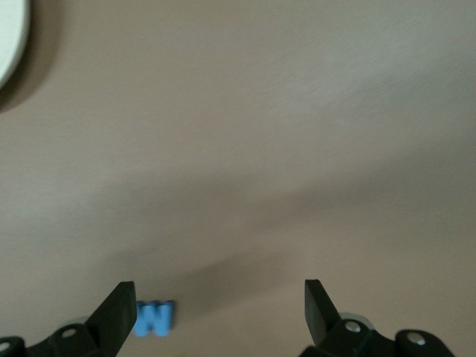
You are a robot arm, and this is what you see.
**Question:** In order to align with the plate @ (x=15, y=44), should the arm translate left or right?
**Answer:** Left.

**Question:** How much should the hand move up or down, in its own frame, to line up with the plate @ (x=15, y=44), in centimeters?
**Answer:** Up 15.9 cm.

**Question:** Along the approach direction, how far must the gripper still advance to reach the plate @ (x=15, y=44), in centimeters?
**Answer:** 8.6 cm.

